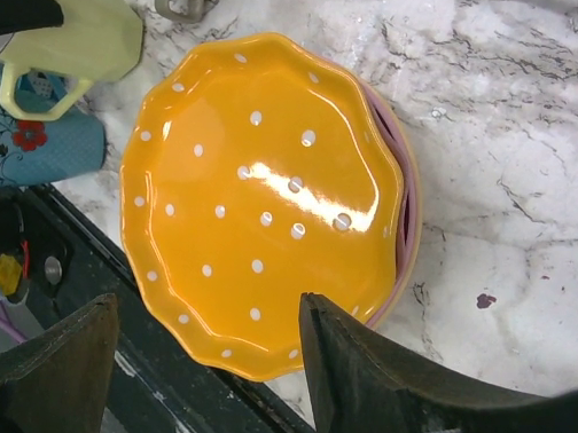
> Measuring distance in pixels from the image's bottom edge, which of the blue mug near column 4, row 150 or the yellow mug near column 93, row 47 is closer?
the blue mug
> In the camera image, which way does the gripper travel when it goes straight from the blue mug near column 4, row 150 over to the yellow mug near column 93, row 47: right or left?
right
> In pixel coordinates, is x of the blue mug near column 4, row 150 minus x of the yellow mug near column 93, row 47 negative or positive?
negative
